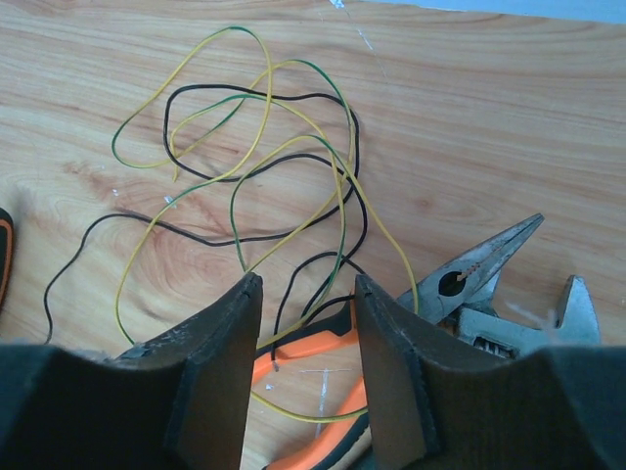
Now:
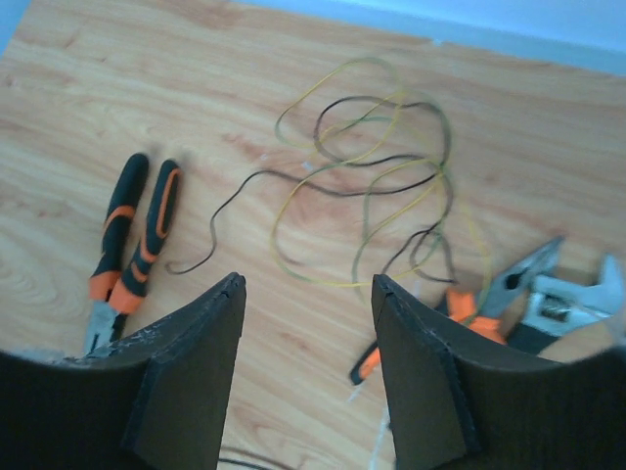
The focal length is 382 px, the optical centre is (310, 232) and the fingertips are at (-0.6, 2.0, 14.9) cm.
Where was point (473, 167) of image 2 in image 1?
[396, 186]
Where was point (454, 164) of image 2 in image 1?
[366, 180]
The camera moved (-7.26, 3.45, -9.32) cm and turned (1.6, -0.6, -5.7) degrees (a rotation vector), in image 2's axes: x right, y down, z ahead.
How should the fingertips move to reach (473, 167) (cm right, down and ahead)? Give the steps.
Match in image 1: (396, 186)
Lens distortion: small
With the camera's turn undone = (396, 186) rotated by (-1.6, 0.6, 5.7) degrees = (404, 206)
Shift in x = 404 − 473 = -69 px
Pixels from centre = 404 − 310 = 94 px
Depth = (focal length × move right − pixels from centre × move ahead) ÷ shift = (382 × (-7.26) − 94 × (-9.32)) ÷ (-69) = (-2773.32 − (-876.08)) ÷ (-69) = -1897.24 ÷ (-69) = 27.5 cm
Right of the camera = (x − centre x) × depth ÷ focal length = (473 − 310) × 27.5 ÷ 382 = 11.7 cm
Down from the camera = (y − centre y) × depth ÷ focal length = (167 − 232) × 27.5 ÷ 382 = -4.7 cm
Offset = (right, down, depth) − fingertips = (11.7, -4.7, 27.5) − (-0.6, 2.0, 14.9) = (12.3, -6.7, 12.6) cm
Is that point where the fingertips would close? no
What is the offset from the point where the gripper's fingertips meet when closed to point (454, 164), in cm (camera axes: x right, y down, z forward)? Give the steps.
Match in image 1: (366, 180)
Lens distortion: small
With the camera's turn undone = (366, 180) rotated by (-1.6, 0.6, 5.7) degrees = (374, 197)
Shift in x = 374 − 454 = -80 px
Pixels from centre = 374 − 310 = 64 px
Depth = (focal length × move right − pixels from centre × move ahead) ÷ shift = (382 × (-7.26) − 64 × (-9.32)) ÷ (-80) = (-2773.32 − (-596.48)) ÷ (-80) = -2176.84 ÷ (-80) = 27.2 cm
Right of the camera = (x − centre x) × depth ÷ focal length = (454 − 310) × 27.2 ÷ 382 = 10.3 cm
Down from the camera = (y − centre y) × depth ÷ focal length = (164 − 232) × 27.2 ÷ 382 = -4.8 cm
Offset = (right, down, depth) − fingertips = (10.3, -4.8, 27.2) − (-0.6, 2.0, 14.9) = (10.9, -6.8, 12.3) cm
Is that point where the fingertips would close? no
